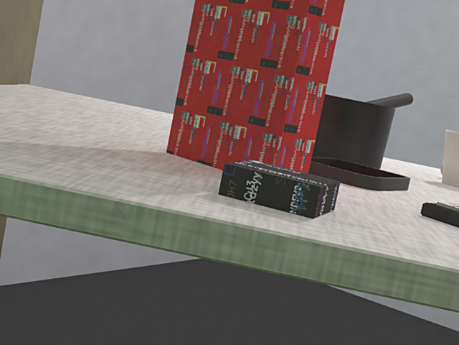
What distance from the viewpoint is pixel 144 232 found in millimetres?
575

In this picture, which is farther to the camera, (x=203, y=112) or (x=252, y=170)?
(x=203, y=112)

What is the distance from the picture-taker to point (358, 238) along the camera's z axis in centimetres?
60.6

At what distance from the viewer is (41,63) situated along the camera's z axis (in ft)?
10.69

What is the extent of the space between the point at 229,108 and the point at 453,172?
19.51 inches

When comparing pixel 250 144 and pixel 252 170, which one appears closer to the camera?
pixel 252 170

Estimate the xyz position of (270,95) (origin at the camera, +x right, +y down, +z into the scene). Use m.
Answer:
(0.040, -0.076, 0.811)

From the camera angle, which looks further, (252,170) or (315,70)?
(315,70)

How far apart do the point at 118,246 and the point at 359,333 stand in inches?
47.47

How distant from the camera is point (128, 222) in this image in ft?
1.89

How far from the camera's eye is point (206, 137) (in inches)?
34.04

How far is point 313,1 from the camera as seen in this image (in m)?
0.79

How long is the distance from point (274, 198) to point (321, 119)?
0.55 metres

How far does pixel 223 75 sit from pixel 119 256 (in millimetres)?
3174

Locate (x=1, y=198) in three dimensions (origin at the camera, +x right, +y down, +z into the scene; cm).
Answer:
(-16.2, 1.9, 57.8)

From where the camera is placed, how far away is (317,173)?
38.21 inches

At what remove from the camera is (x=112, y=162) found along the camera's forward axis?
744mm
